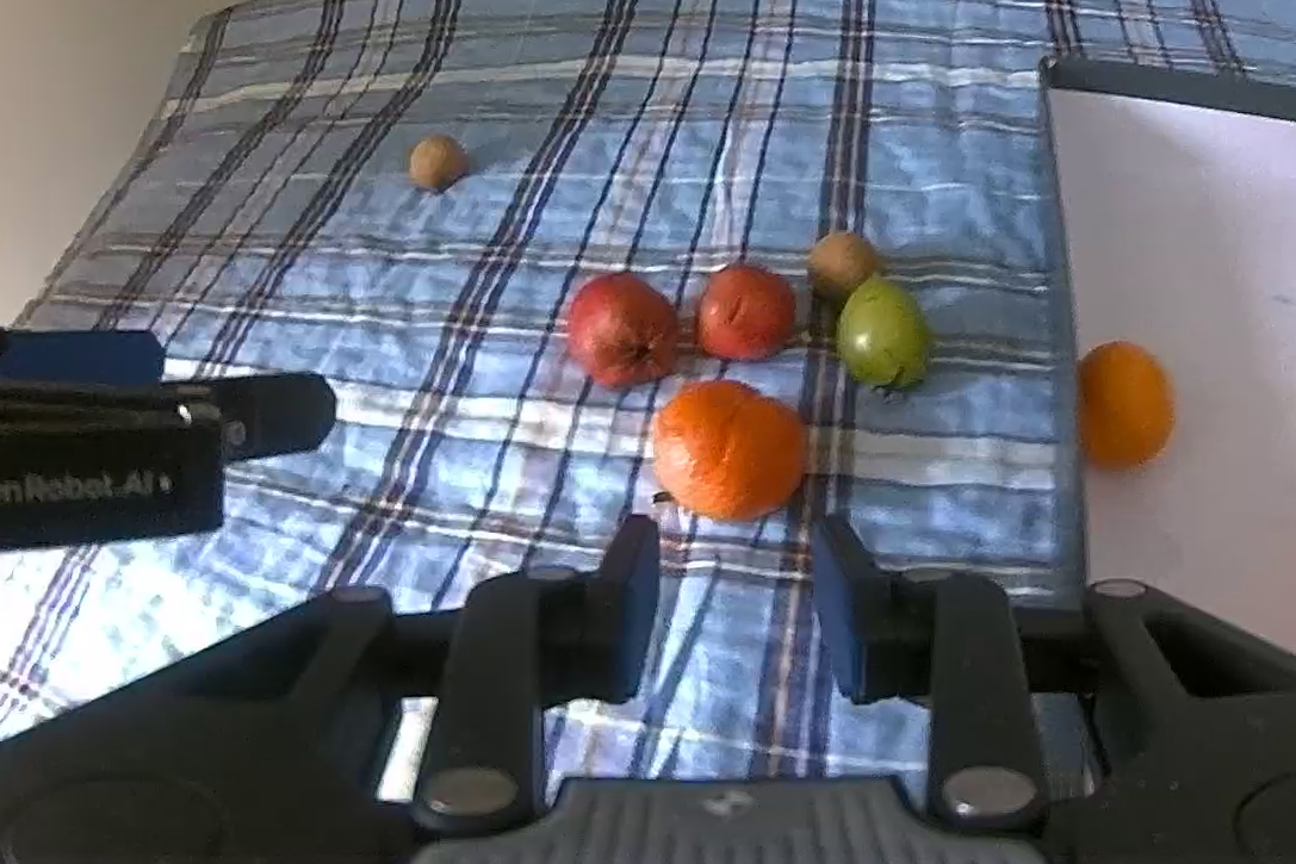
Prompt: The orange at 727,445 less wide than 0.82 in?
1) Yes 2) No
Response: 2) No

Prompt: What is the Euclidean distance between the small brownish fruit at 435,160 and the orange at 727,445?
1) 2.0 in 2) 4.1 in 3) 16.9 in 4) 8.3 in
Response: 4) 8.3 in

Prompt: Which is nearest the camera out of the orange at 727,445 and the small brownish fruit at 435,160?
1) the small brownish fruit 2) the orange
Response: 2) the orange

